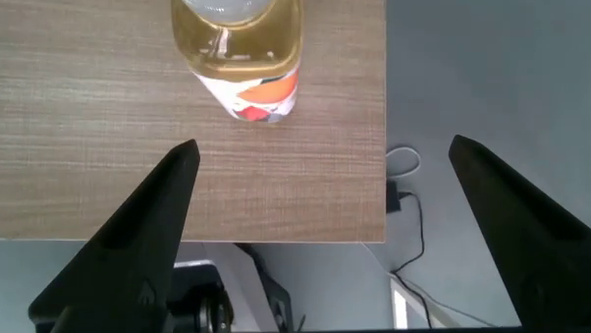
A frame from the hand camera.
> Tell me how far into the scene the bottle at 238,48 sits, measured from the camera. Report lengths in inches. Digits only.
5.6
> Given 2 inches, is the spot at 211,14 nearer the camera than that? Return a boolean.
False
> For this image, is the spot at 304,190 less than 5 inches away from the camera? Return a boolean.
False
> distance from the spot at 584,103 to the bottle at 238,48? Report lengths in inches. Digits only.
55.5
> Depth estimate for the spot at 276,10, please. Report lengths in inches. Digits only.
5.2
